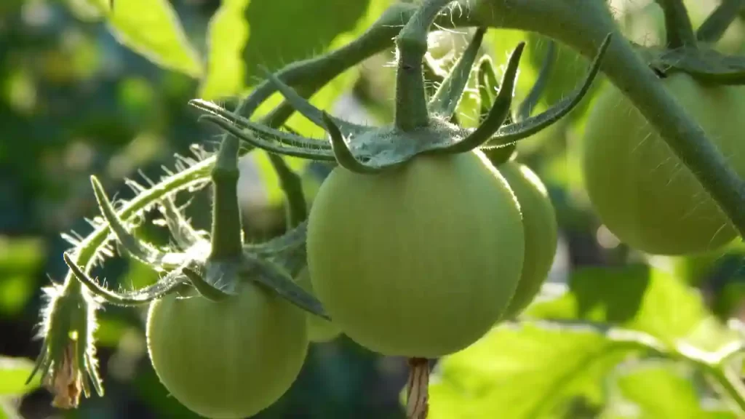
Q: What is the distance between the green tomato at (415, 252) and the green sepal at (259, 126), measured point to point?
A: I get 3.1 cm.
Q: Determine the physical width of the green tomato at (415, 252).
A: 3.2 cm
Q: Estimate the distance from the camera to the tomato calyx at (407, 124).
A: 22.3 cm from the camera.
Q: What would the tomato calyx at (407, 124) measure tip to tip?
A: Estimated 5.7 cm.
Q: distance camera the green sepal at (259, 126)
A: 22.0 cm from the camera.
